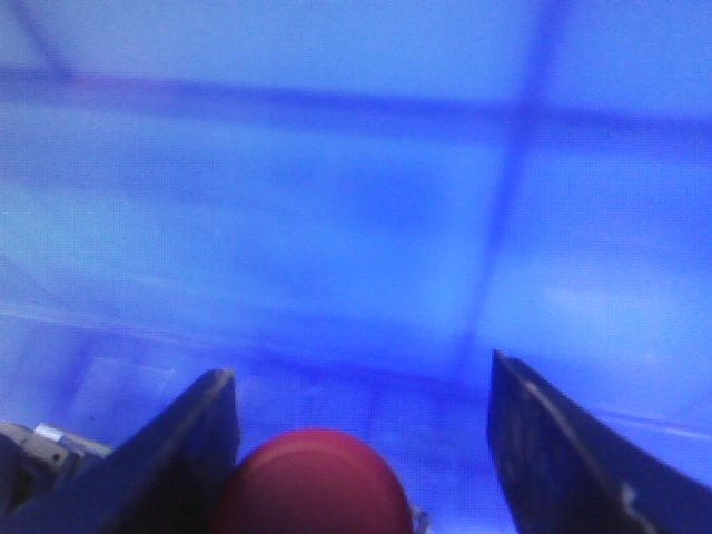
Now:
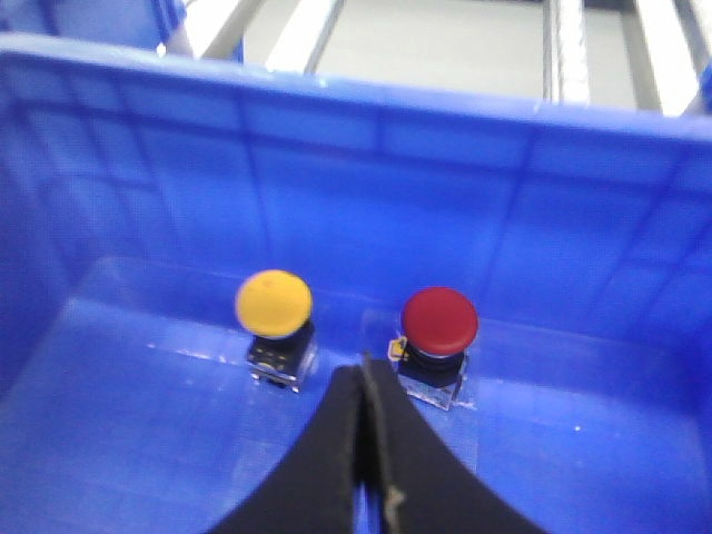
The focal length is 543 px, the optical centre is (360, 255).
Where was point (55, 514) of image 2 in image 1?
out of view
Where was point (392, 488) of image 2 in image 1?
on the gripper
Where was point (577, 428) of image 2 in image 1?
out of view
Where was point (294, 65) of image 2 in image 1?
out of view
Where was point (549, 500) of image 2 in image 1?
out of view
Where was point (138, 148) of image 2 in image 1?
out of view
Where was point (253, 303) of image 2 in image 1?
out of view
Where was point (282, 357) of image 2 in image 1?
out of view
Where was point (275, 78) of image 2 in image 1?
out of view
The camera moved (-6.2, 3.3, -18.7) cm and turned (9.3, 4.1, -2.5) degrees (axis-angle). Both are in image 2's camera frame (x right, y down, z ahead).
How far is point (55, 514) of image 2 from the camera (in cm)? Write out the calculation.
In image 1: out of view, so can't triangulate
Estimated depth ≈ 26.4 cm
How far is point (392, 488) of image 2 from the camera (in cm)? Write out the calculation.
In image 1: it moves with the camera, so can't triangulate
Estimated depth ≈ 7.0 cm
